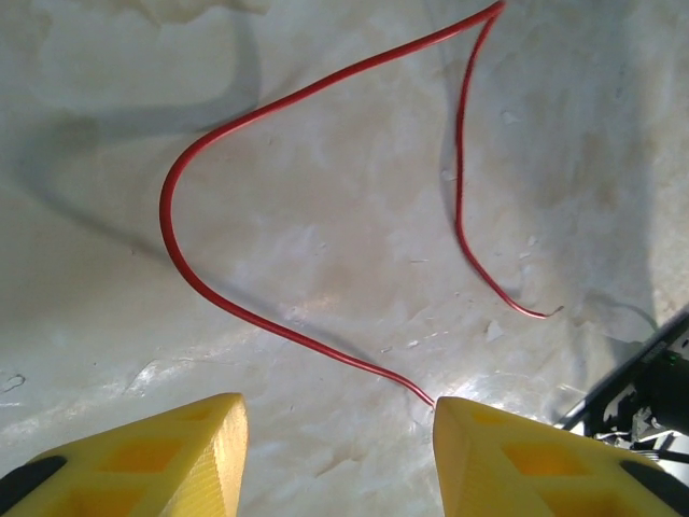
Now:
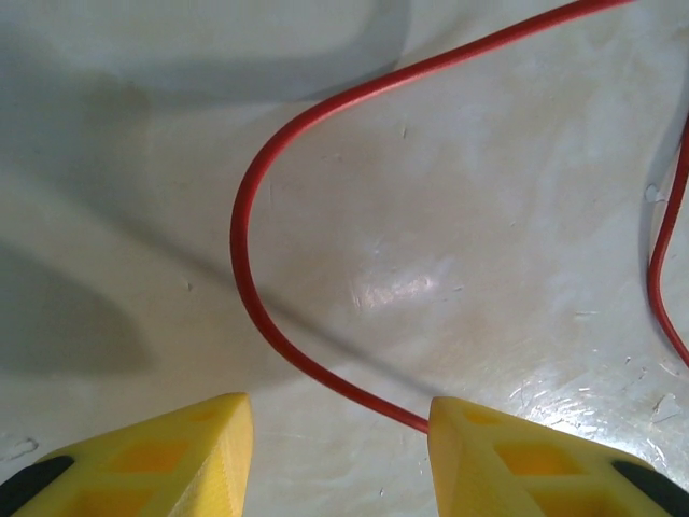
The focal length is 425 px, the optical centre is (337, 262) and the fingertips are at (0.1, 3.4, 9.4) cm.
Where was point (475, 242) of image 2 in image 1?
[330, 213]
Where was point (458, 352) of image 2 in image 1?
[331, 294]
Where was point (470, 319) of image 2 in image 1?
[336, 268]
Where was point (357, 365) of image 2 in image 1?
[261, 305]
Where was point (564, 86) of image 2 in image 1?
[372, 108]
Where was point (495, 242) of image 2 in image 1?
[344, 212]
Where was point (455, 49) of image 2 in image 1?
[298, 91]
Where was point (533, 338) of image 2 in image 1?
[384, 281]
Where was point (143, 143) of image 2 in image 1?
[94, 163]
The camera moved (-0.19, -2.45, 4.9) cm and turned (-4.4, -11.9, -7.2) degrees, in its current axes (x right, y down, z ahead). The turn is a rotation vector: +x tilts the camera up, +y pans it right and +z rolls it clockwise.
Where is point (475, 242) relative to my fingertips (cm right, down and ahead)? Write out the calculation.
In image 1: (330, 213)
Lens distortion: small
Without the rotation = (330, 213) rotated by (4.4, 11.9, 7.2) degrees = (428, 183)
Shift in y = 183 - 242 = -59 px
Pixels from centre = 183 - 262 = -79 px
Depth = (focal length · move down - pixels from centre · move ahead) / shift = (425 · (-2.45) - (-79) · 4.9) / (-59) = (-1041.25 - (-387.1)) / (-59) = -654.15 / (-59) = 11.1 cm
Right of the camera = (x - centre x) · depth / focal length = (475 - 337) · 11.1 / 425 = 3.6 cm
Down from the camera = (y - centre y) · depth / focal length = (242 - 262) · 11.1 / 425 = -0.5 cm
From the fingertips = (right, down, depth) - fingertips = (3.6, -0.5, 11.1) - (0.1, 3.4, 9.4) = (3.5, -3.9, 1.7) cm
Between the fingers? no
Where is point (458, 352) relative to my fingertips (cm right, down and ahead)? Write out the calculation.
In image 1: (331, 294)
Lens distortion: small
Without the rotation = (331, 294) rotated by (4.4, 11.9, 7.2) degrees = (418, 266)
Shift in y = 266 - 352 = -86 px
Pixels from centre = 266 - 262 = 4 px
Depth = (focal length · move down - pixels from centre · move ahead) / shift = (425 · (-2.45) - 4 · 4.9) / (-86) = (-1041.25 - 19.6) / (-86) = -1060.85 / (-86) = 12.3 cm
Right of the camera = (x - centre x) · depth / focal length = (458 - 337) · 12.3 / 425 = 3.5 cm
Down from the camera = (y - centre y) · depth / focal length = (352 - 262) · 12.3 / 425 = 2.6 cm
From the fingertips = (right, down, depth) - fingertips = (3.5, 2.6, 12.3) - (0.1, 3.4, 9.4) = (3.4, -0.8, 2.9) cm
Between the fingers? no
